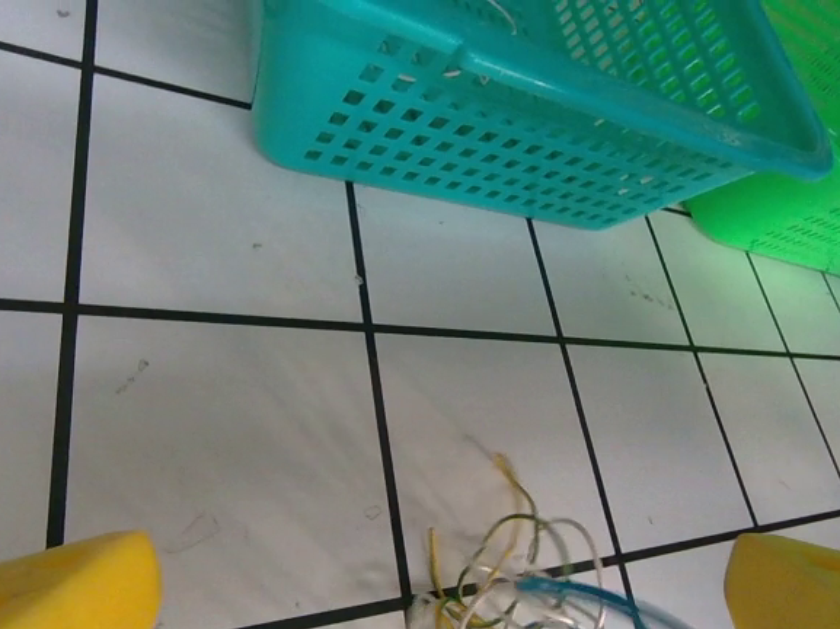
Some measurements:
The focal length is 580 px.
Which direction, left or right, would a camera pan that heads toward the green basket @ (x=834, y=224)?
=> right
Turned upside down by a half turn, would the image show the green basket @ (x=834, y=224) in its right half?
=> no
